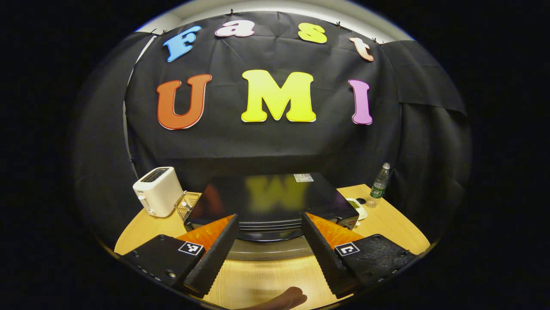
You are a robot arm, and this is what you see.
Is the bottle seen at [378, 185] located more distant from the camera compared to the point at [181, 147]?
no

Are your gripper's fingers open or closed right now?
They are open.

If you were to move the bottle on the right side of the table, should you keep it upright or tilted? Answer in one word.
Upright

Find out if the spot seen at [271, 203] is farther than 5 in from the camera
yes

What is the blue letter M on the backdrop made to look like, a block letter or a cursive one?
A block letter, but the M is yellow.

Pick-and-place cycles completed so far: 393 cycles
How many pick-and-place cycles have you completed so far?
I have completed 393 pick-and-place cycles so far.

